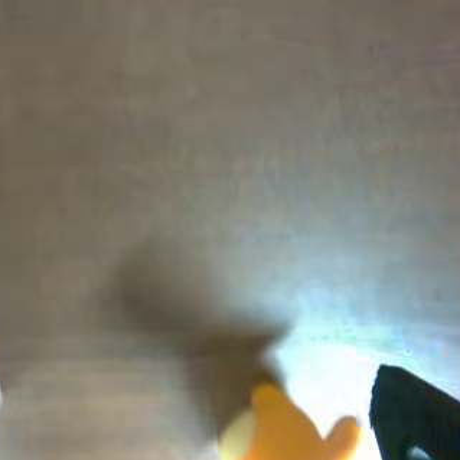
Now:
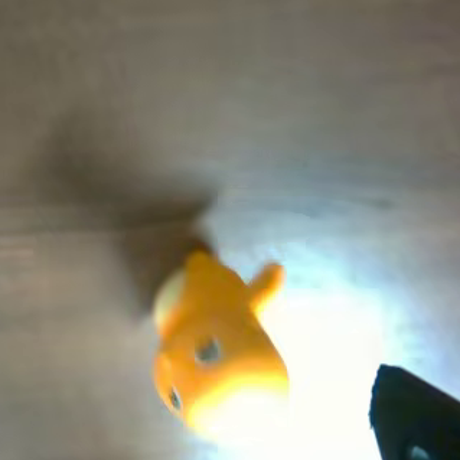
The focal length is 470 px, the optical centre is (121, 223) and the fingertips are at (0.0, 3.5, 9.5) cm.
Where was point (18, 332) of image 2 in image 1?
[80, 455]
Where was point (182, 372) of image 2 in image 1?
out of view
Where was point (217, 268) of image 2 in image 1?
[288, 409]
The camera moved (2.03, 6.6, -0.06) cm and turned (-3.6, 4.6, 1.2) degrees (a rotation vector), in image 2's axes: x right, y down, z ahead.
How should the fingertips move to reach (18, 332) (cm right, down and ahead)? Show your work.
In image 1: (80, 455)
Lens distortion: small
Without the rotation = (80, 455) rotated by (3.6, -4.6, -1.2) degrees = (48, 423)
Parallax in y = 423 - 332 = 91 px
Pixels from centre = 423 - 223 = 200 px
Depth = (focal length * move down - pixels from centre * move ahead) / parallax = (470 * 6.6 - 200 * (-0.06)) / 91 = (3102 - (-12)) / 91 = 3114 / 91 = 34.2 cm
Right of the camera = (x - centre x) * depth / focal length = (18 - 121) * 34.2 / 470 = -7.5 cm
Down from the camera = (y - centre y) * depth / focal length = (332 - 223) * 34.2 / 470 = 7.9 cm
Offset = (right, down, depth) - fingertips = (-7.5, 7.9, 34.2) - (0.0, 3.5, 9.5) = (-7.5, 4.4, 24.7) cm
Is that point where the fingertips would close? no
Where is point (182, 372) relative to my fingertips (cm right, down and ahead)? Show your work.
In image 1: out of view, so can't triangulate
Depth by eye: about 21.7 cm
Right of the camera = (x - centre x) * depth / focal length = (182 - 121) * 21.7 / 470 = 2.8 cm
Down from the camera = (y - centre y) * depth / focal length = (372 - 223) * 21.7 / 470 = 6.9 cm
Offset = (right, down, depth) - fingertips = (2.8, 6.9, 21.7) - (0.0, 3.5, 9.5) = (2.8, 3.4, 12.2) cm
Is that point where the fingertips would close? no
